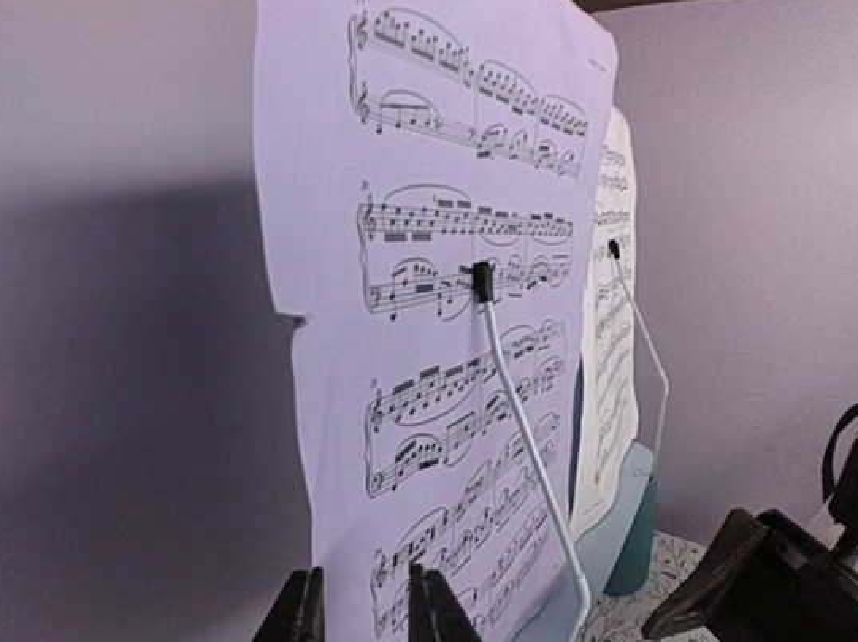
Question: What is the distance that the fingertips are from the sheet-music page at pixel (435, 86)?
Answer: 12.6 centimetres

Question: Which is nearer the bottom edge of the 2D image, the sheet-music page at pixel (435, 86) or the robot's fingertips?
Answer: the robot's fingertips

